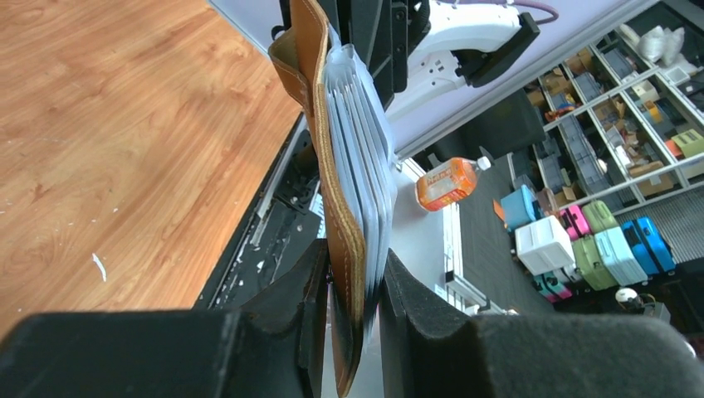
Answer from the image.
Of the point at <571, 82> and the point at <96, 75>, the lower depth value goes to the point at <96, 75>.
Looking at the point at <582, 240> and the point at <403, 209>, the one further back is the point at <582, 240>.
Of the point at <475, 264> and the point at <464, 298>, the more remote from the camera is the point at <475, 264>.
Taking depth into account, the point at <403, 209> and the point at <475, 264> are 8.3 feet apart.
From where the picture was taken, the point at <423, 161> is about 8.0 feet away.
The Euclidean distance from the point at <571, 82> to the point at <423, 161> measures 14.8 feet.
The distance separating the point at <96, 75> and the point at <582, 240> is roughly 14.6 feet.
